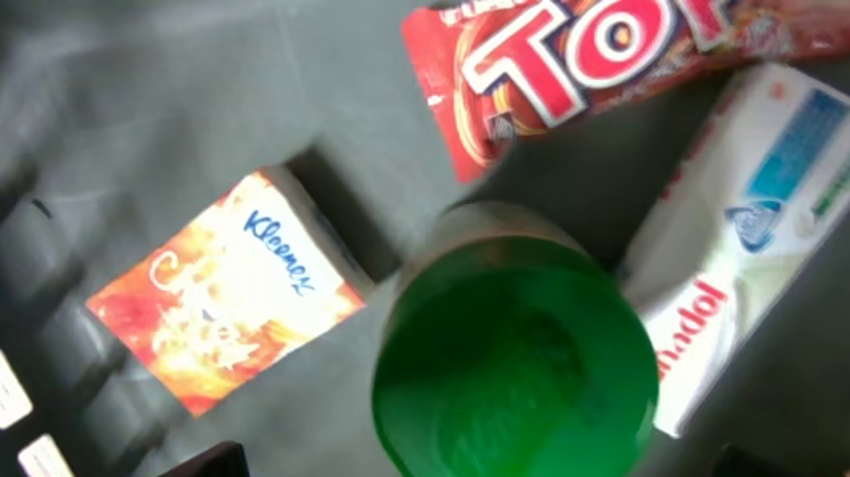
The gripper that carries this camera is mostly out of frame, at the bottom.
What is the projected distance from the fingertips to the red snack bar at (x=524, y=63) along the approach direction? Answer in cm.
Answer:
9 cm.
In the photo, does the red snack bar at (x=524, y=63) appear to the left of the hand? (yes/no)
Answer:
No.
